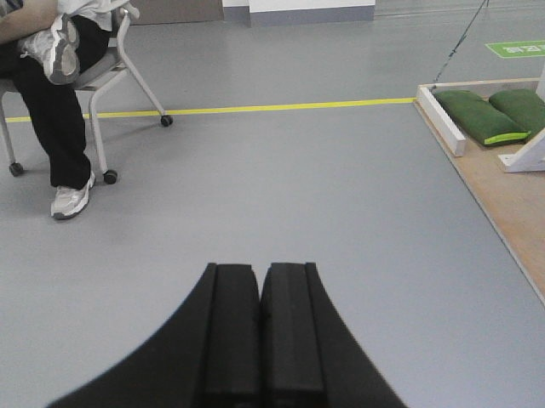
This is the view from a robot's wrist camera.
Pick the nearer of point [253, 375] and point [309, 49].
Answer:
point [253, 375]
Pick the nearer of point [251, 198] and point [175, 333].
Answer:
point [175, 333]
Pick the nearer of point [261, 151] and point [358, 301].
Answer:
point [358, 301]
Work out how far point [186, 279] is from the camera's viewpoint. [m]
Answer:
around 1.30 metres
